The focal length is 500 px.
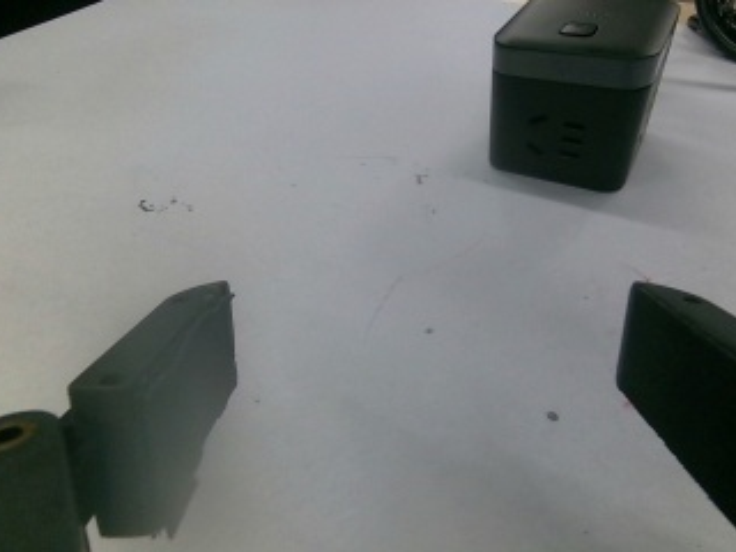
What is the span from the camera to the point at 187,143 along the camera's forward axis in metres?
0.279

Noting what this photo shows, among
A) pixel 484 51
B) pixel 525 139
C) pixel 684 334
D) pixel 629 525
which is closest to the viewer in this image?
pixel 684 334

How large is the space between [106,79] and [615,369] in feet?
1.236

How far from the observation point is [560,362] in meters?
0.151

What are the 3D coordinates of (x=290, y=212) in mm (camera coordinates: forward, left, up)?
(222, 34, 28)

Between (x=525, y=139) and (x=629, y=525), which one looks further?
(x=525, y=139)

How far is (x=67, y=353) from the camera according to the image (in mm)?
179

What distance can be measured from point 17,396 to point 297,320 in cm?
9.6

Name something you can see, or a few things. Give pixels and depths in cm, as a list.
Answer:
- black box (583,95): 18.1 cm

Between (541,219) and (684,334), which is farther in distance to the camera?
(541,219)

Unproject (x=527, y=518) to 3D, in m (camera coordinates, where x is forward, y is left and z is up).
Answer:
(0.121, -0.039, -0.060)

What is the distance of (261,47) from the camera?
0.367 meters

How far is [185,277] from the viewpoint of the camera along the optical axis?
0.202m

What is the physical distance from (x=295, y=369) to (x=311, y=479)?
38mm

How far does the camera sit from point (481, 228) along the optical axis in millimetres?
198

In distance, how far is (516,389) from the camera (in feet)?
0.481

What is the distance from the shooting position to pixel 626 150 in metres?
0.189

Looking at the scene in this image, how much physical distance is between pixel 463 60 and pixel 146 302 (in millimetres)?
235
